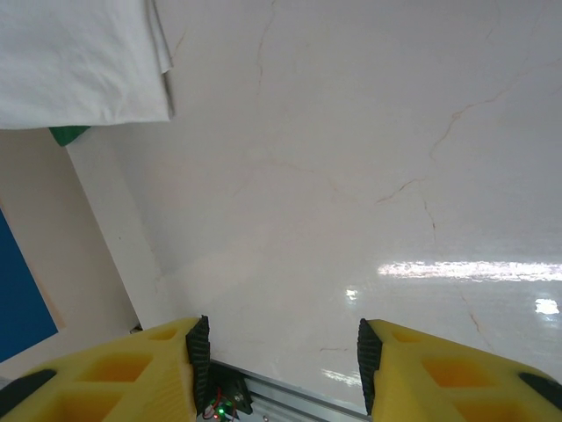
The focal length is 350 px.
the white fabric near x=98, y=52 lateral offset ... Left 22 cm
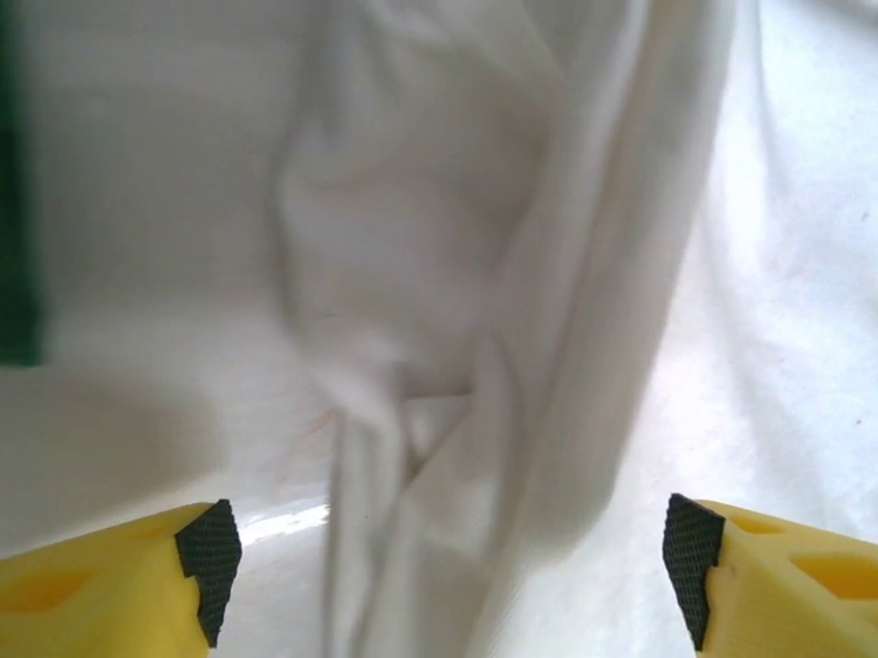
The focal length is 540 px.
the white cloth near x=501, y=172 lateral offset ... Right 1 cm
